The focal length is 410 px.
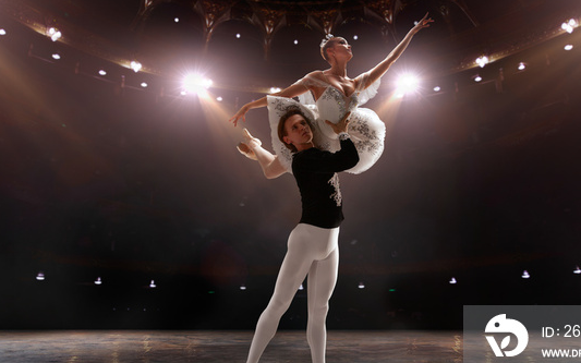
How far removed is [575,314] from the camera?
9231mm

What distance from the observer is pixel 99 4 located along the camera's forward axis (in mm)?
9401

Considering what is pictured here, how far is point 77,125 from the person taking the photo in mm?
10582

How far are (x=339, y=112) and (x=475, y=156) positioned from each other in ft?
31.1

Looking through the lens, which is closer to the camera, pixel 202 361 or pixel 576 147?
pixel 202 361

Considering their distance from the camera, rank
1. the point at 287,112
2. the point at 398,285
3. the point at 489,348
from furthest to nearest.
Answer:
the point at 398,285
the point at 489,348
the point at 287,112

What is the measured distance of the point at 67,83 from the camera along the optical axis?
1022 centimetres

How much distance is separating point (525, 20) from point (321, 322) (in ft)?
30.8

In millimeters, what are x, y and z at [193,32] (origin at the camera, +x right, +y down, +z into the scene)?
(-2402, -3694, 10218)

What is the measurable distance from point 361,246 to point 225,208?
4.01 m

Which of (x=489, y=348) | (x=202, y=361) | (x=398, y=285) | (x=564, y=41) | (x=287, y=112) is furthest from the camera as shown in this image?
(x=398, y=285)

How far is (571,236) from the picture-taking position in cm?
940

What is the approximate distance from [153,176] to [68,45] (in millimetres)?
3704

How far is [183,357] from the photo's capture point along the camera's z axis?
171 inches

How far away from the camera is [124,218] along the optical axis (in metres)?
10.6

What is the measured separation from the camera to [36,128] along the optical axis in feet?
32.2

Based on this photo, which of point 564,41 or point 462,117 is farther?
point 462,117

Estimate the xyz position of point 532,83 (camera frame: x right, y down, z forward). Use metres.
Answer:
(5.92, -2.39, 10.04)

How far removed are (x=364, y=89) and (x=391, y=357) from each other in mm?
2985

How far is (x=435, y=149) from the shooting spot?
37.0 ft

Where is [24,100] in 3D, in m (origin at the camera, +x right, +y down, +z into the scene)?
(-6.30, -1.90, 9.73)

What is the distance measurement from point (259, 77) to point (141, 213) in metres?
4.81

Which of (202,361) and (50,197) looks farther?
(50,197)
